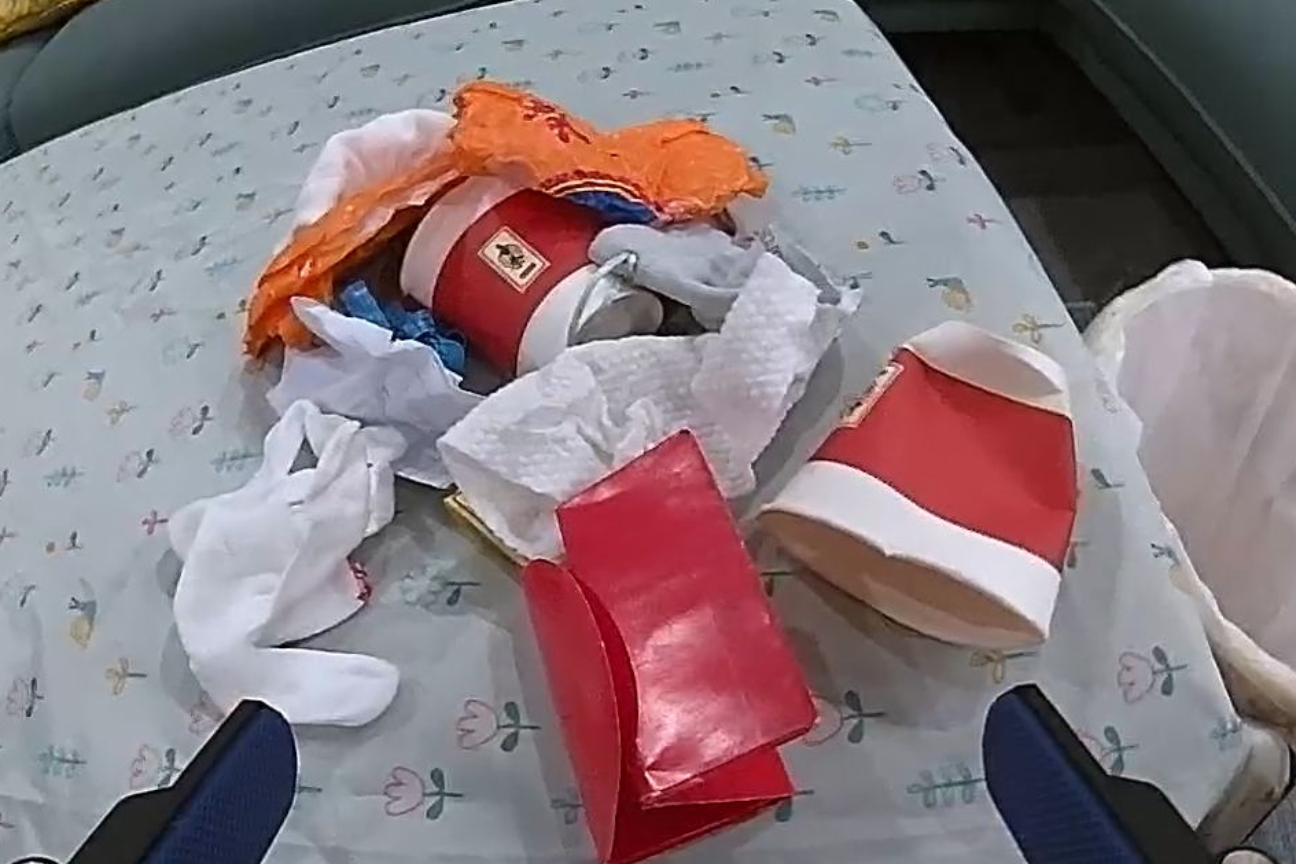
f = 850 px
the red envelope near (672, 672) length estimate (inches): 3.9
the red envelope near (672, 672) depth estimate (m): 0.192
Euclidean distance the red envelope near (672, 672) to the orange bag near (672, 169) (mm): 222
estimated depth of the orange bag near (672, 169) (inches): 13.3
